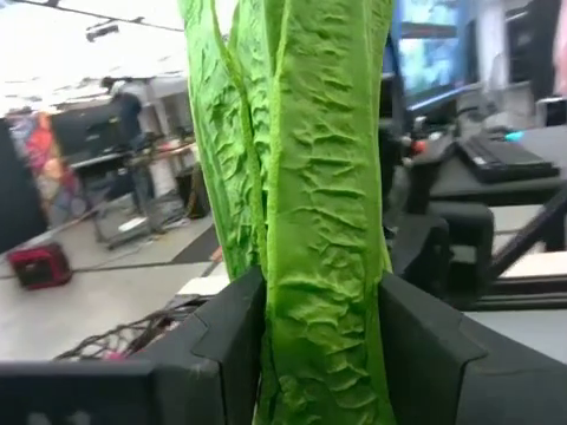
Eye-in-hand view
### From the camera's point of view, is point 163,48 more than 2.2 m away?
Yes

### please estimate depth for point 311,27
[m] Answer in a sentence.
Relative to the camera, point 311,27 sits at a depth of 0.092 m.

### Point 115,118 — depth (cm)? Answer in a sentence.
Relative to the camera, point 115,118 sits at a depth of 385.6 cm.

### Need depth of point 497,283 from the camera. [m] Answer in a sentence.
From the viewpoint of this photo, point 497,283 is 0.561 m away.

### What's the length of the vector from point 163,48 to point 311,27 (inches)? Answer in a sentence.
Measured point to point, point 163,48 and point 311,27 are 200.1 in apart.

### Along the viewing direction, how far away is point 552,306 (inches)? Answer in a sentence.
Looking through the camera, point 552,306 is about 19.5 in away.

